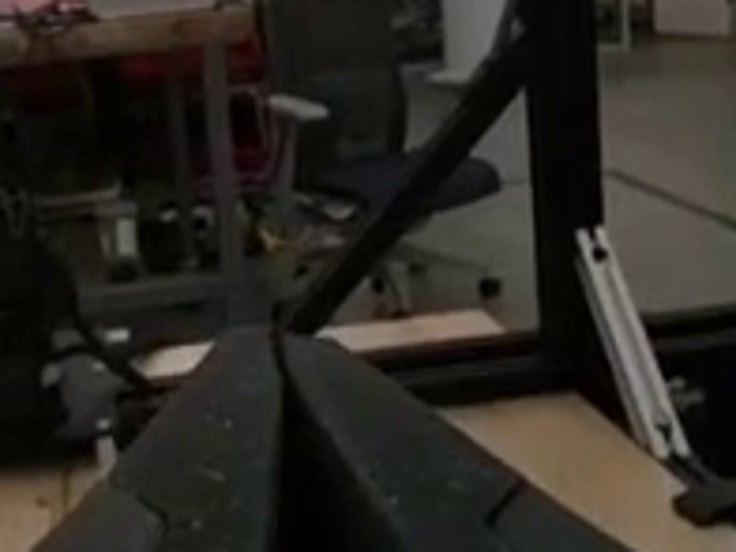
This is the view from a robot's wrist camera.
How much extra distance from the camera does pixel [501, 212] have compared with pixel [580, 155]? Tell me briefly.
The difference in camera distance, pixel [501, 212] minus pixel [580, 155], is 276.7 centimetres.
